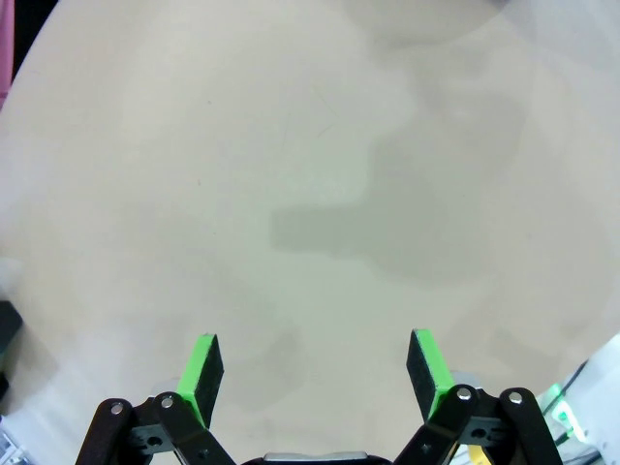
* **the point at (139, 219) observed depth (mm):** 271
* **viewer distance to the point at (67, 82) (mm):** 247
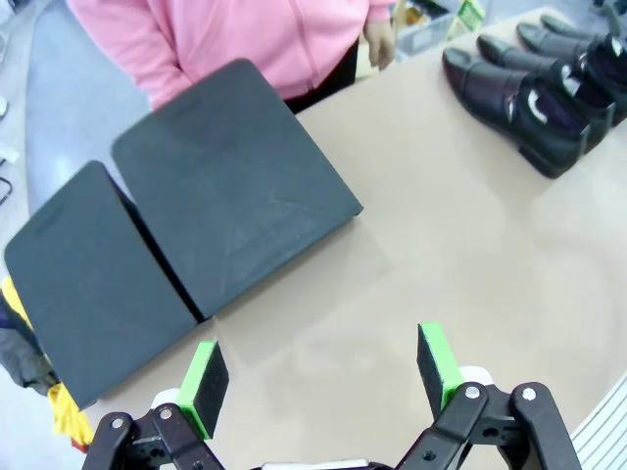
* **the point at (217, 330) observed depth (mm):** 425
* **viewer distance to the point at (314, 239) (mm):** 383
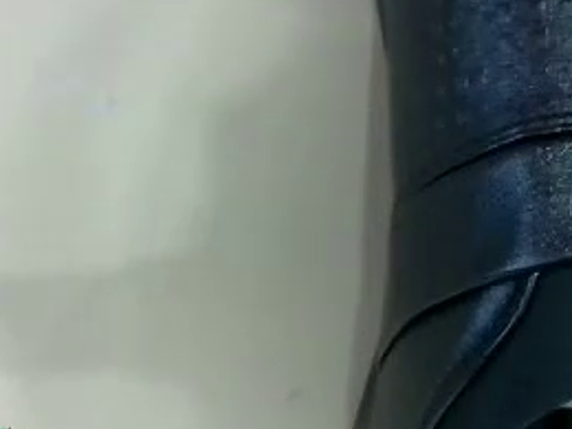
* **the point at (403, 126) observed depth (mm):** 160
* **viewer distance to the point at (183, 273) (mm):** 204
